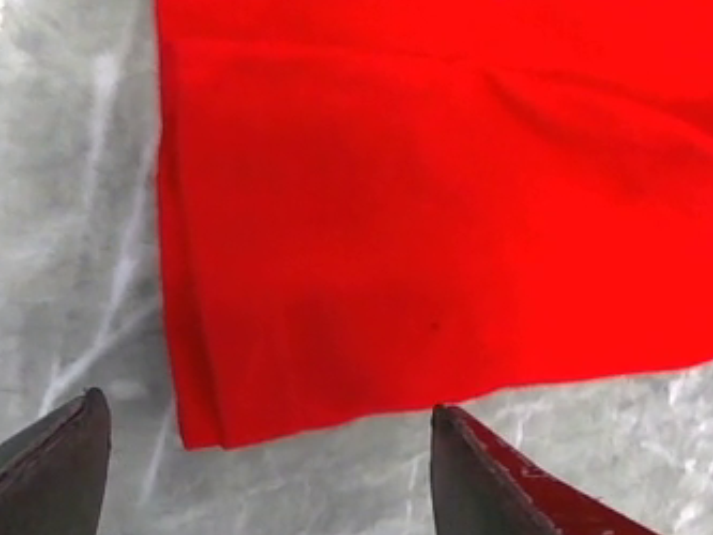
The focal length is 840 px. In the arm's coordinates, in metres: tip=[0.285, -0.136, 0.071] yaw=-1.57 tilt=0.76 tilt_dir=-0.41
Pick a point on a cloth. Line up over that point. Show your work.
Cloth: at (549, 90)
Where the gripper would land: (195, 347)
Gap right in the picture ≈ 0.092 m
Gap up in the picture ≈ 0.062 m
Picture right, in the arm's axes = (cos(yaw), sin(yaw)) = (cos(-1.57), sin(-1.57)) = (0.001, -1.000)
Picture up, in the arm's axes = (-sin(yaw), cos(yaw)) = (1.000, 0.001)
Move = gap right · picture right + gap up · picture up = 0.092 · (0.001, -1.000) + 0.062 · (1.000, 0.001) = (0.062, -0.092) m
Target = tip + move = (0.285, -0.136) + (0.062, -0.092) = (0.347, -0.228) m
Length of the move = √(0.062² + (-0.092)²) = 0.111 m
Lined up before moving (within 0.02 m)? 0.111 ≥ 0.02, so no
